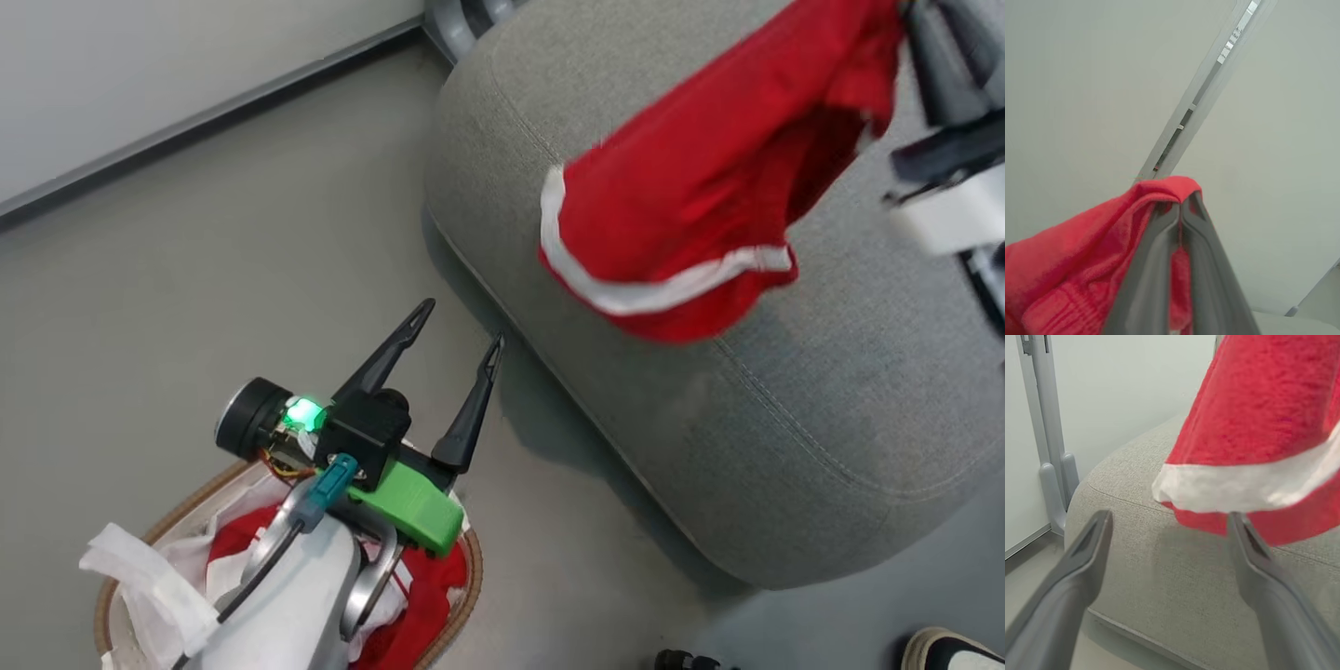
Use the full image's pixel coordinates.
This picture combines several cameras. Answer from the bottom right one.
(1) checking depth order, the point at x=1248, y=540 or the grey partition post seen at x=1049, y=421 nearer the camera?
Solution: The point at x=1248, y=540
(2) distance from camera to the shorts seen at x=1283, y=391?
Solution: 6.3 inches
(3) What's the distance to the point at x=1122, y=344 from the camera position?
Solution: 30.1 inches
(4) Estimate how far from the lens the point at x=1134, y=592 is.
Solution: 15.2 inches
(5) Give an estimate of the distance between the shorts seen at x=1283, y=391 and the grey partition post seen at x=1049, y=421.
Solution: 23.1 inches
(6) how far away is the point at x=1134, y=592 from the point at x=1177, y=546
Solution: 4.1 inches
